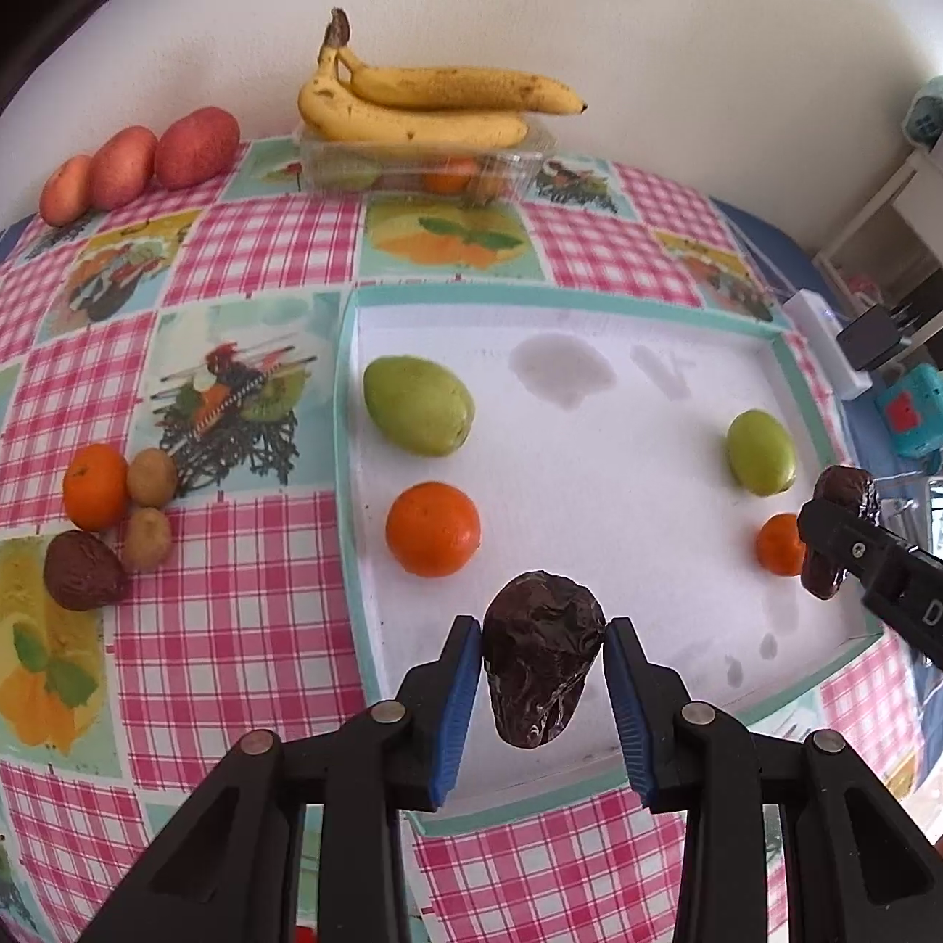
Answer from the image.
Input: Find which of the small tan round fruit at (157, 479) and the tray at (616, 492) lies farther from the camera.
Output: the tray
